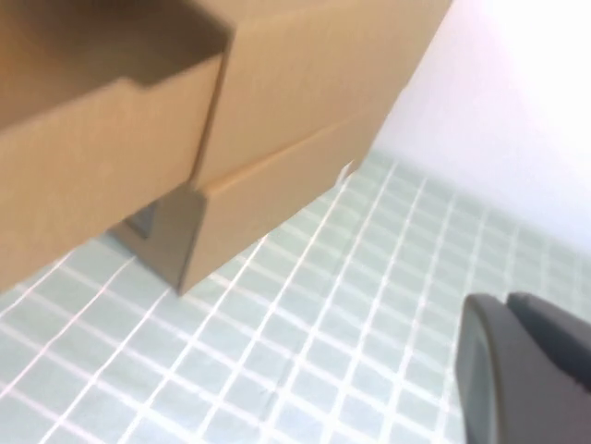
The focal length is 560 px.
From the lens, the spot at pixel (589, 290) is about 70.0 cm away.
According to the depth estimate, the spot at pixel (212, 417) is 45.3 cm from the camera.
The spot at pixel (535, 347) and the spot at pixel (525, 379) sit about 1.2 cm from each other.
